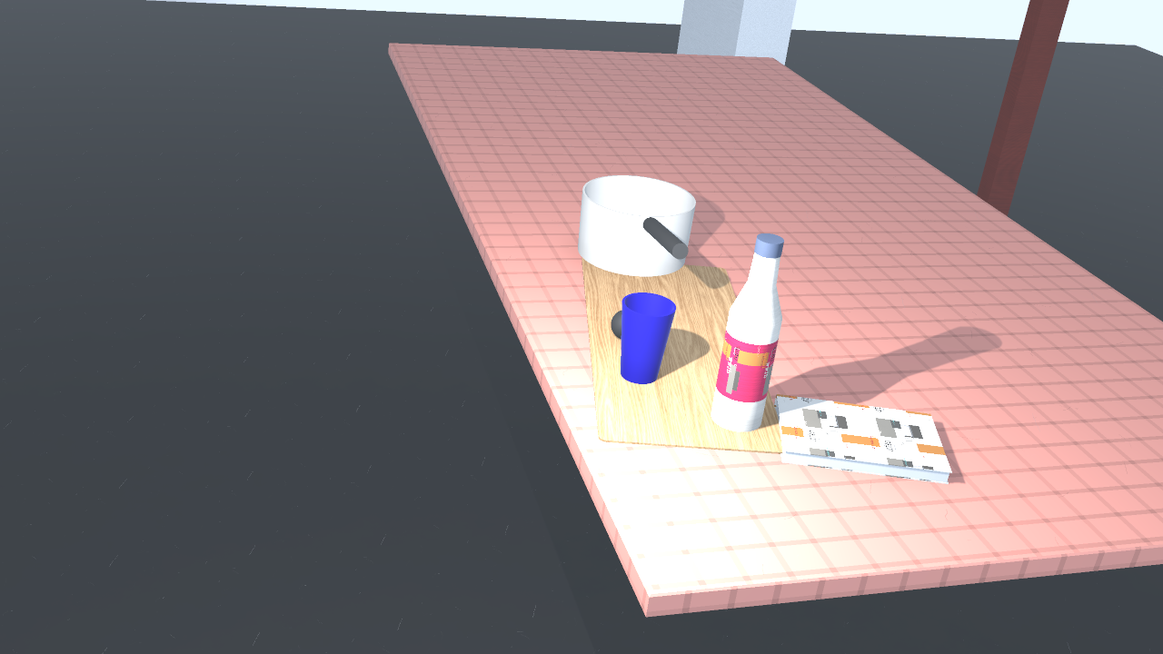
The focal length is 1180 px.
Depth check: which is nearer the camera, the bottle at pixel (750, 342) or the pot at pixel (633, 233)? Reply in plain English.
It looks like the bottle is nearer.

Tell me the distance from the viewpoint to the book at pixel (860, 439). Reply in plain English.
1.36 metres.

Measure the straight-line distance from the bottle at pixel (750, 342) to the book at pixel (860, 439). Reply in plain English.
It's about 0.18 metres.

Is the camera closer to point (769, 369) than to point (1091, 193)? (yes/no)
Yes.

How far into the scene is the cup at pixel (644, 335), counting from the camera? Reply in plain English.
I'd say 1.41 metres.

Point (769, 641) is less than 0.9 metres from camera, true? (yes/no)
No.

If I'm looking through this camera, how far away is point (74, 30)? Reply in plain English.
Estimated at 4.84 metres.

